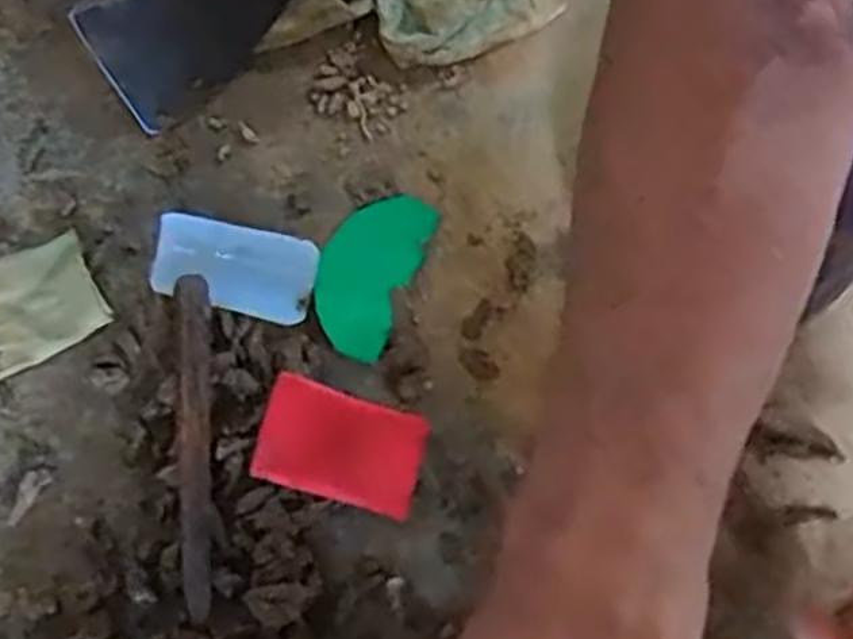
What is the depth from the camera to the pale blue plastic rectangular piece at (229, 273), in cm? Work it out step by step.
Edge pixels: (155, 248), (314, 285)
True size parallel to the image plane ≈ 7.7 cm
Apparent size = √((314 − 155)² + (285 − 248)²) = 163 px
Focal length ≈ 1000 px
Depth = focal length × true size ÷ apparent size = 1000 × 7.7 ÷ 163 = 47.2 cm
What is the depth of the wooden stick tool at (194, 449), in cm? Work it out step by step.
Edge pixels: (192, 275), (196, 621)
True size parallel to the image plane ≈ 15.3 cm
Apparent size = √((196 − 192)² + (621 − 275)²) = 346 px
Depth = focal length × true size ÷ apparent size = 1000 × 15.3 ÷ 346 = 44.2 cm
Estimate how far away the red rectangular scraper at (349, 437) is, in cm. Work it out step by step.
Edge pixels: (261, 422), (420, 469)
True size parallel to the image plane ≈ 7.4 cm
Apparent size = √((420 − 261)² + (469 − 422)²) = 166 px
Depth = focal length × true size ÷ apparent size = 1000 × 7.4 ÷ 166 = 44.6 cm
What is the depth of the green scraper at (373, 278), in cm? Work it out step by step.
Edge pixels: (410, 196), (340, 354)
True size parallel to the image plane ≈ 8.3 cm
Apparent size = √((410 − 340)² + (354 − 196)²) = 173 px
Depth = focal length × true size ÷ apparent size = 1000 × 8.3 ÷ 173 = 48.0 cm
